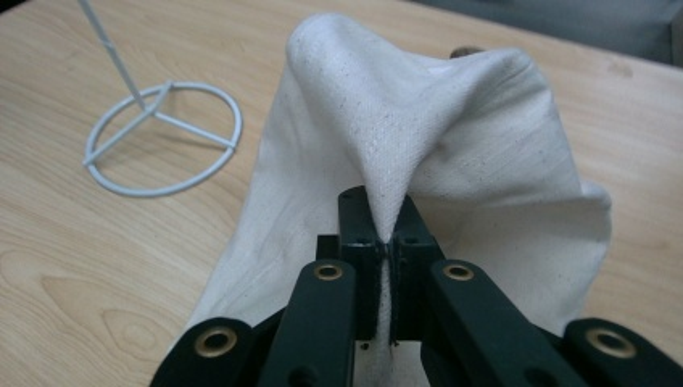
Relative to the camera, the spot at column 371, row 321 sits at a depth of 0.081 m.
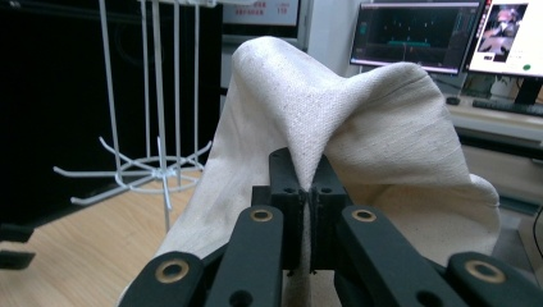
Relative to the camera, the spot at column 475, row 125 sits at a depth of 1.186 m.
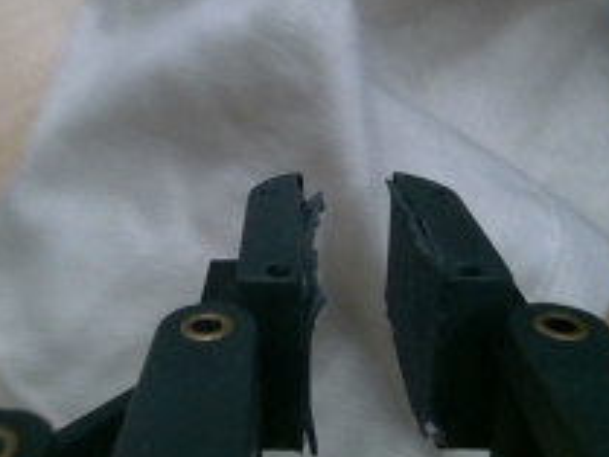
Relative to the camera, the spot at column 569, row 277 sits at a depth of 0.183 m.
